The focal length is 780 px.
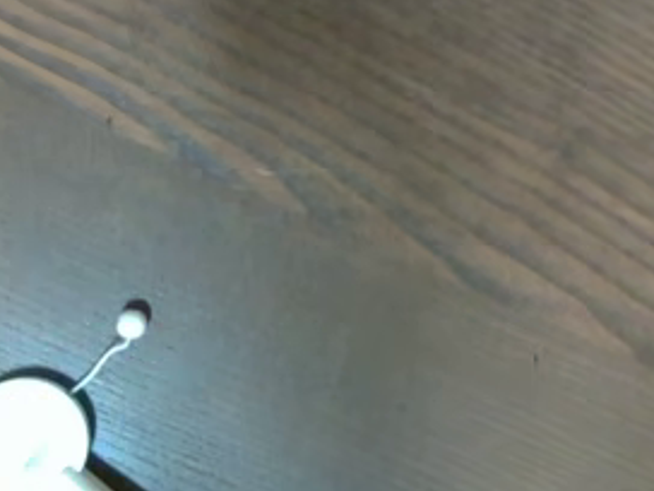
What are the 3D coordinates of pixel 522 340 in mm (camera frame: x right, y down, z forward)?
(85, 41, 348)

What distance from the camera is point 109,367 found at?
317 mm

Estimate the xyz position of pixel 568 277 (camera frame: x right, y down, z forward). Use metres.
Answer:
(0.106, 0.014, 0.350)

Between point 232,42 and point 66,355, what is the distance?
145 mm

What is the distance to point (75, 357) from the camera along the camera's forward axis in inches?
12.40

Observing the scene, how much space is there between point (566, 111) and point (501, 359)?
0.368ft

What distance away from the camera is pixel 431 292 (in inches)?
13.37

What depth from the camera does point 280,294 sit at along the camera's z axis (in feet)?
1.077

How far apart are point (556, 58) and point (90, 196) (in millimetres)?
209

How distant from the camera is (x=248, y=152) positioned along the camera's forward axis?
1.063ft

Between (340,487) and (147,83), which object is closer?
(147,83)

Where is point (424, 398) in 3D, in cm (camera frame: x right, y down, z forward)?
(4.1, 6.5, 34.1)

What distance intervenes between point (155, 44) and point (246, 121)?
0.049 meters

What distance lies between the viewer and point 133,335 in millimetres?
311

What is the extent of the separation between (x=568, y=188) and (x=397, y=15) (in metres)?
0.107

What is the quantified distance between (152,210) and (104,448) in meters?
0.100

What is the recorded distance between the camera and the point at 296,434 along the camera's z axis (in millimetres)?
332

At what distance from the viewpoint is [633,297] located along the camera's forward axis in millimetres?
356

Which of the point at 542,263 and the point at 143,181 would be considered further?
the point at 542,263

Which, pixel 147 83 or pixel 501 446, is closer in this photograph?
pixel 147 83

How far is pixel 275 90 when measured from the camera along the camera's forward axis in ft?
1.066
